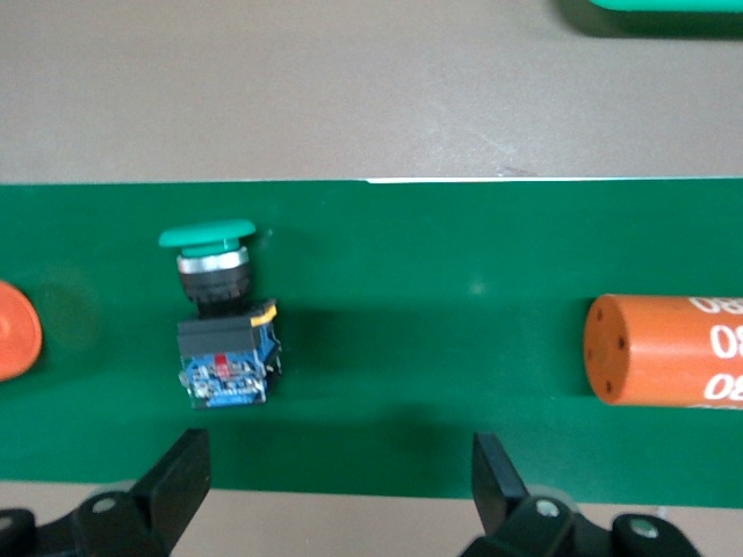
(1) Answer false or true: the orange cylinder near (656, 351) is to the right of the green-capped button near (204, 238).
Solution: True
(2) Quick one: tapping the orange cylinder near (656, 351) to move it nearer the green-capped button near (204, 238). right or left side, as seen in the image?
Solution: Right
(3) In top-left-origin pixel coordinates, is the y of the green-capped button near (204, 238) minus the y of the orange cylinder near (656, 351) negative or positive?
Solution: Negative
